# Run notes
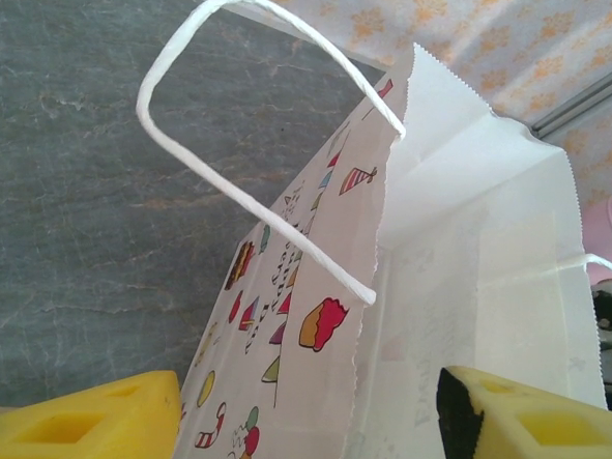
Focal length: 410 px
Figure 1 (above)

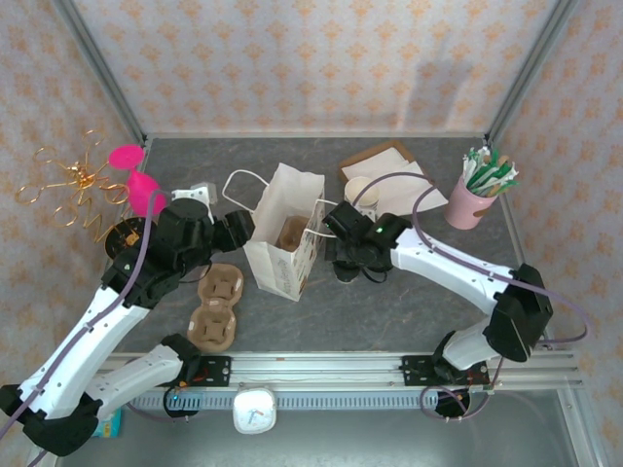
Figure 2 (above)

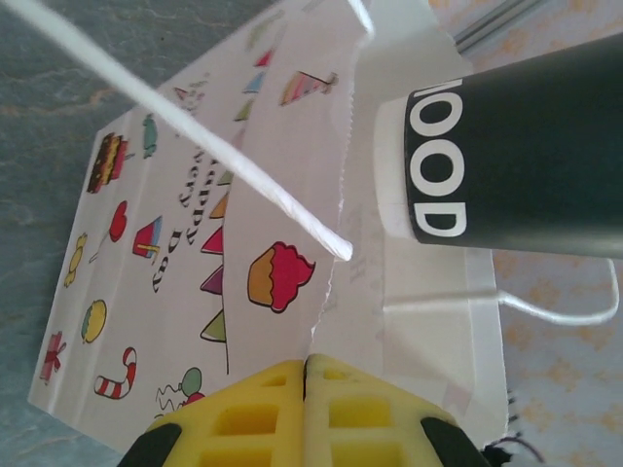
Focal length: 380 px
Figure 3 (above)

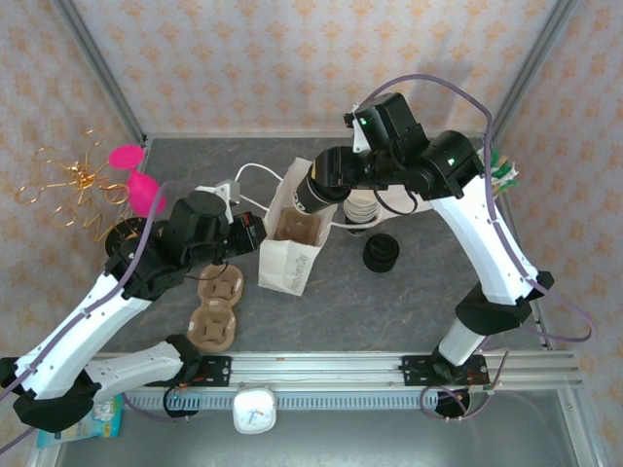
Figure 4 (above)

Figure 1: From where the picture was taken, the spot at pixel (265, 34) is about 56.7 centimeters away.
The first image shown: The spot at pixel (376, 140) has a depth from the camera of 18.2 centimeters.
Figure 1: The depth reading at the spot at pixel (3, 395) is 28.1 centimeters.
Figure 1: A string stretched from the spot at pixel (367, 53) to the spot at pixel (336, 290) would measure 63.0 centimeters.
